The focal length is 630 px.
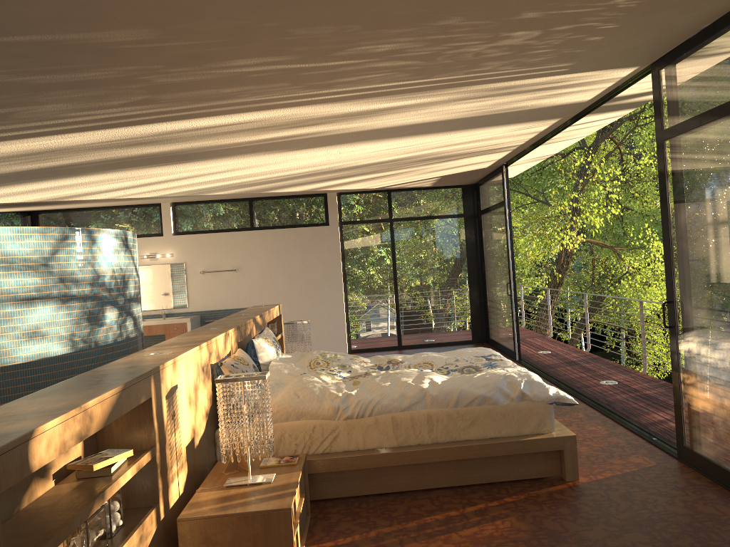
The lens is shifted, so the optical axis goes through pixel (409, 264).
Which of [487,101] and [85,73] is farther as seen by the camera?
[487,101]

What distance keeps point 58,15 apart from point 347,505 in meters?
2.85

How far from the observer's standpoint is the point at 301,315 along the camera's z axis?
9518mm

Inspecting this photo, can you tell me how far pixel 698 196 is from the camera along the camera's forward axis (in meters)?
3.50

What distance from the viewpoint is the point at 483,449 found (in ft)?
12.0

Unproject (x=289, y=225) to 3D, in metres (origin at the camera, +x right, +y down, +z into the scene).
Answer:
(-1.81, -0.59, 9.59)

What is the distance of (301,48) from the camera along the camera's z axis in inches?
89.7

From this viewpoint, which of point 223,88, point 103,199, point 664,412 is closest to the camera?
point 223,88

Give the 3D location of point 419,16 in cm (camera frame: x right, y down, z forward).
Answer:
(4, -88, 223)

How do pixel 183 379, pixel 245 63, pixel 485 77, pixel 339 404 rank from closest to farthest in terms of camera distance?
pixel 245 63 < pixel 183 379 < pixel 485 77 < pixel 339 404

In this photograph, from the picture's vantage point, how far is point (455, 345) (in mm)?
9751

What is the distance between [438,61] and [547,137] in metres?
3.58

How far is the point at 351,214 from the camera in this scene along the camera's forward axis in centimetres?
969

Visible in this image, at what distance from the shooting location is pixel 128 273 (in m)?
4.68

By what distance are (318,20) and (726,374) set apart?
275cm

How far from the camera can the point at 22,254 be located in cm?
382

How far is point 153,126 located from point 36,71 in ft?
2.86

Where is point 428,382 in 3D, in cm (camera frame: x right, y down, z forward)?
(12, 74, 392)

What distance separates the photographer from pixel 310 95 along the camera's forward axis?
2.91 metres

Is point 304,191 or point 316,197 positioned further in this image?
point 316,197

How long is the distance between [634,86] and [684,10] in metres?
1.74

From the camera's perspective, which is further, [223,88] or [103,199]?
[103,199]

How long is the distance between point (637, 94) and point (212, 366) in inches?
149
